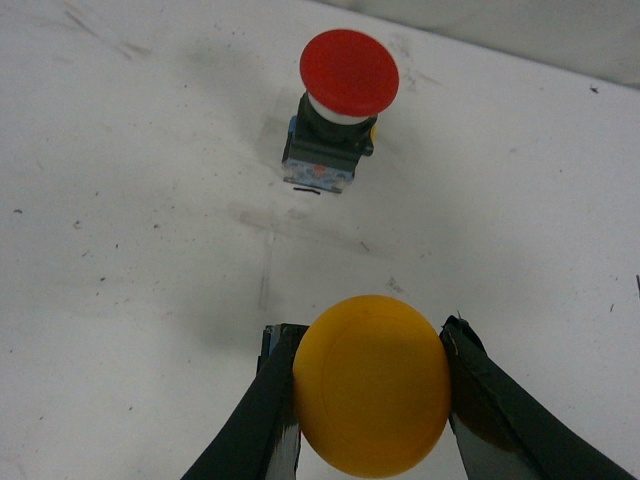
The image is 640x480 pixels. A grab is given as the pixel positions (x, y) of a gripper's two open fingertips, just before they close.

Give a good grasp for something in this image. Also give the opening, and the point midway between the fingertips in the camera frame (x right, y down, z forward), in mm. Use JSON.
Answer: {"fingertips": [[270, 87], [397, 139]], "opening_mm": 61, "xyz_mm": [6, -59, 178]}

